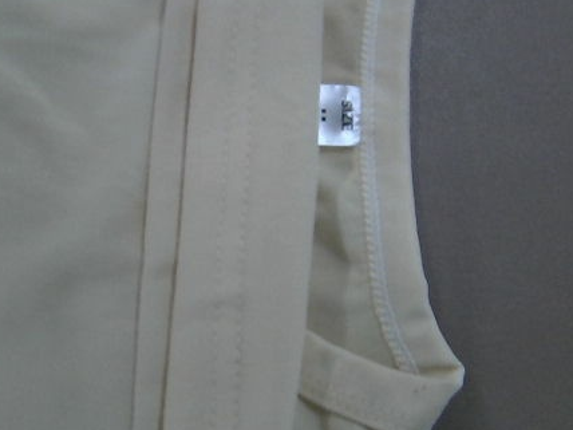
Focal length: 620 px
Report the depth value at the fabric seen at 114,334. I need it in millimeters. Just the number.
176
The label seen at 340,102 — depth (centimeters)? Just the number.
19.2
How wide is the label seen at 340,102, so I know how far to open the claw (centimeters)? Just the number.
1.2
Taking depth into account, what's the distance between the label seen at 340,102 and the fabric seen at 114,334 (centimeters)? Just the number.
9.9
